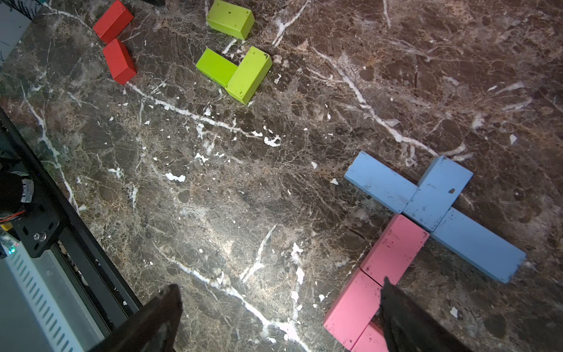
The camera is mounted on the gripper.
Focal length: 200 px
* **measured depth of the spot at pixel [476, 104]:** 7.6 in.
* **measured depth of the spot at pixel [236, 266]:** 8.9 in.
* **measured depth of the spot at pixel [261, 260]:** 8.7 in.
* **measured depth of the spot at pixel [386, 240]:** 7.2 in.
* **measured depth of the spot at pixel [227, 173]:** 9.6 in.
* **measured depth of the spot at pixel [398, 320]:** 3.2 in.
